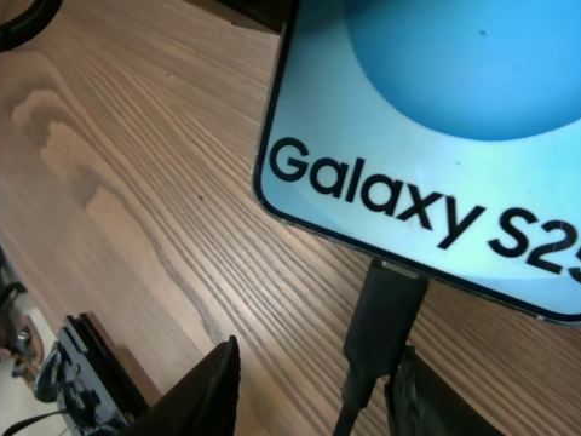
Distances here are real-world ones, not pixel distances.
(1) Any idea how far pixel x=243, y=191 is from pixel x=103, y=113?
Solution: 207 millimetres
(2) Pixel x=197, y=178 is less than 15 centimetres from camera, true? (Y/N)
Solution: N
